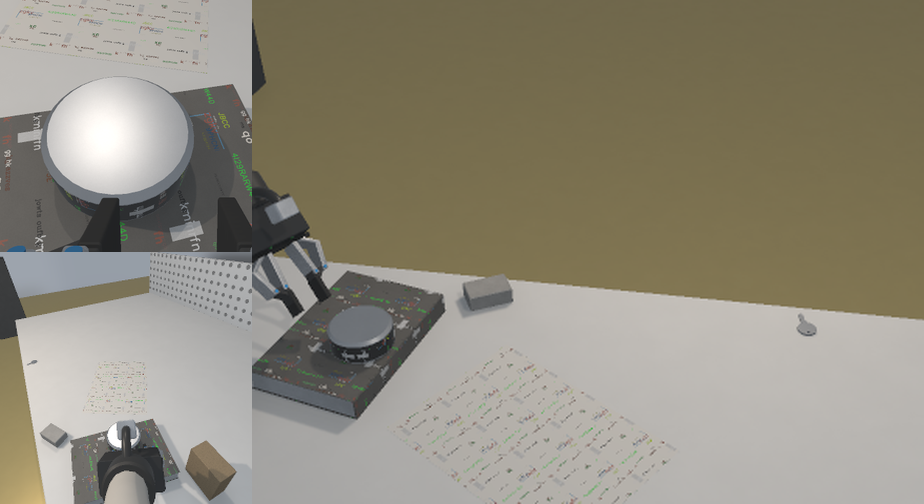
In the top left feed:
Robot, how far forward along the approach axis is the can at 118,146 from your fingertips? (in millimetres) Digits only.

43

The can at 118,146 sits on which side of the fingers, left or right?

left

